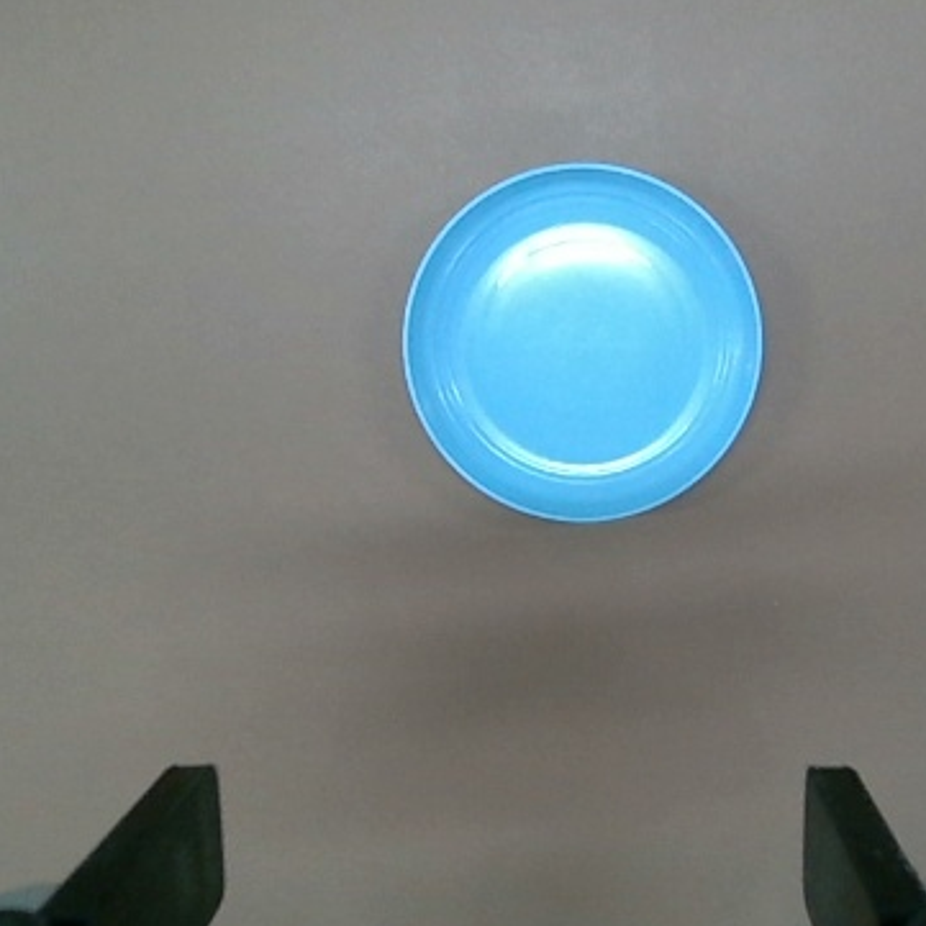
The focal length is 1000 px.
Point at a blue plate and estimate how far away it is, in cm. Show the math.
Location: (583, 324)
Edges: (404, 342), (760, 342)
Span in pixels = 760 - 404 = 356 px
Physical span ≈ 19.6 cm
Distance from the camera = focal length · physical span / span in pixels = 1000 · 19.6 / 356 = 55.1 cm
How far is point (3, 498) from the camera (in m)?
0.582
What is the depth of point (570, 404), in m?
0.567
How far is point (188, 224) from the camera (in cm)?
56.2
